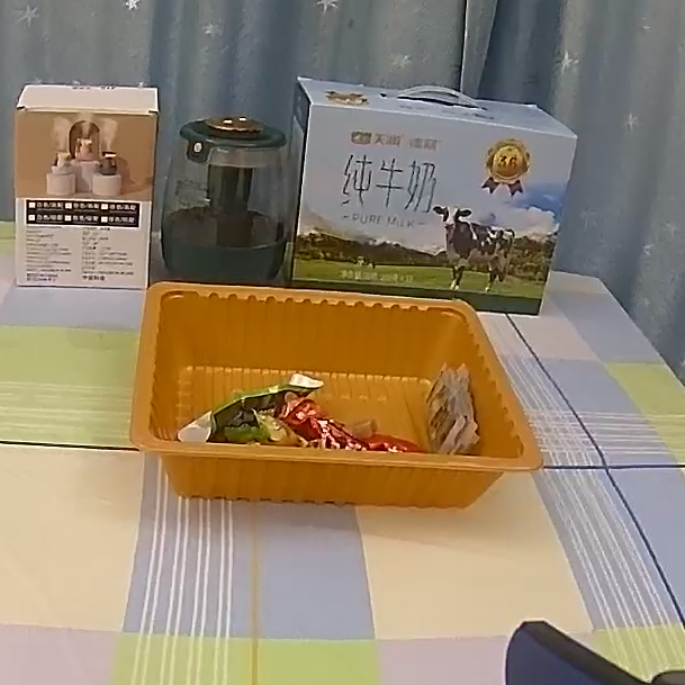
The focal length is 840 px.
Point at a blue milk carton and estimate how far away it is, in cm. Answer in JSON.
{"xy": [425, 191], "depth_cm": 78.7}
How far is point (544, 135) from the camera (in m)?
0.756
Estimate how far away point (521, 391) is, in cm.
72.7
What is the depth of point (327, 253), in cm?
81.9
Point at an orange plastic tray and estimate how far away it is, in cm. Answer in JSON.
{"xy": [213, 343], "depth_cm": 69.4}
